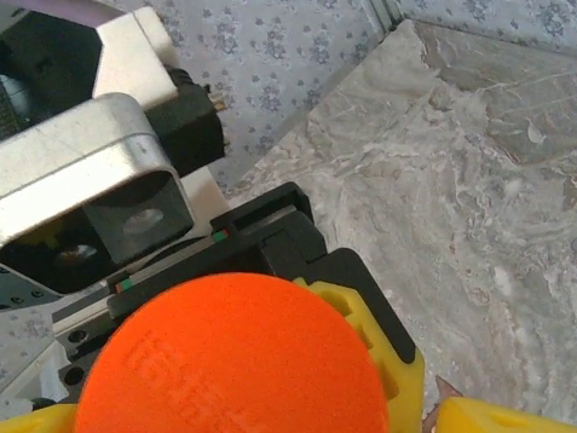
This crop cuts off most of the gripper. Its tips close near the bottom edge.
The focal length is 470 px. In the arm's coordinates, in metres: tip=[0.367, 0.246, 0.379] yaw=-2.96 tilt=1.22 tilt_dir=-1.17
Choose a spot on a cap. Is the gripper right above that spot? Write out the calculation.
Cap: at (234, 427)
Where the gripper would land: (263, 423)
Gap right in the image: about 0.008 m (as if seen from straight overhead; perspective puts the point's pixel left of the landing spot)
Gap up in the image: about -0.010 m
Image right, in the arm's axes = (cos(yaw), sin(yaw)) = (cos(-2.96), sin(-2.96)) = (-0.984, -0.181)
Image up, in the arm's axes = (-sin(yaw), cos(yaw)) = (0.181, -0.984)
Move = gap right * image right + gap up * image up = 0.008 * (-0.984, -0.181) + (-0.010) * (0.181, -0.984) = (-0.010, 0.008) m
Target = tip + move = (0.367, 0.246) + (-0.010, 0.008) = (0.357, 0.254) m
Length of the move = sqrt((-0.010)^2 + 0.008^2) = 0.013 m
Lined up (within 0.02 m)? 0.013 < 0.02, so yes
